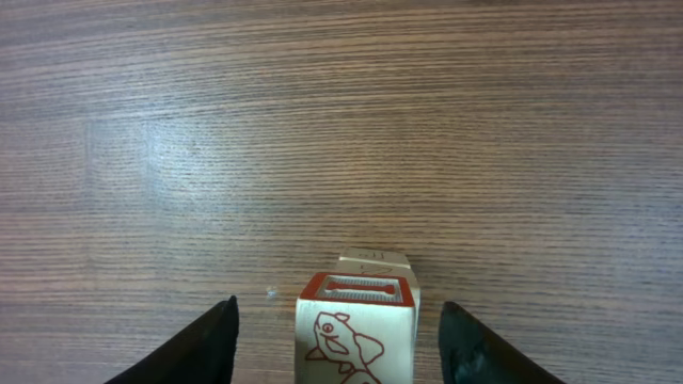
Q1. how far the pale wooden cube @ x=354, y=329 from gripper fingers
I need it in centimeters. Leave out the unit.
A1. 1.0

